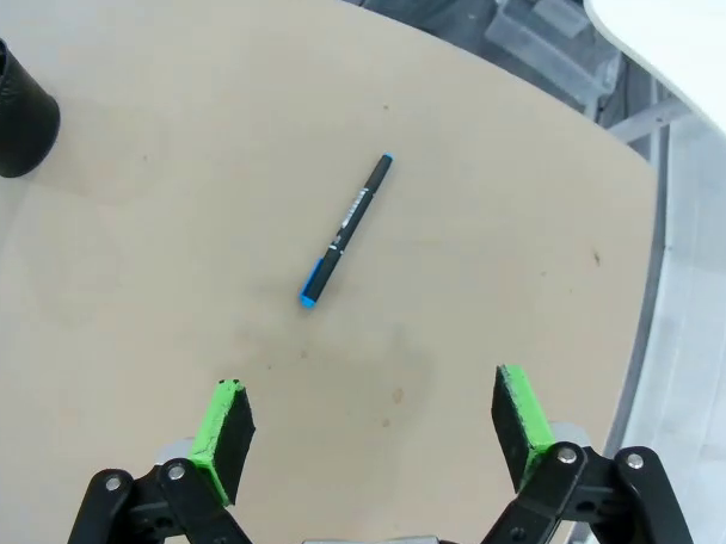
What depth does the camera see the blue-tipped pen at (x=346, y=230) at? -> It's roughly 31.6 centimeters from the lens.
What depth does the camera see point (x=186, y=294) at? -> It's roughly 29.5 centimeters from the lens.
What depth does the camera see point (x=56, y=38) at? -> It's roughly 28.7 centimeters from the lens.
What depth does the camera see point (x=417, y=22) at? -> It's roughly 111.5 centimeters from the lens.
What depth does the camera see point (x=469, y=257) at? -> It's roughly 34.2 centimeters from the lens.
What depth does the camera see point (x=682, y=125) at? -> It's roughly 148.3 centimeters from the lens.
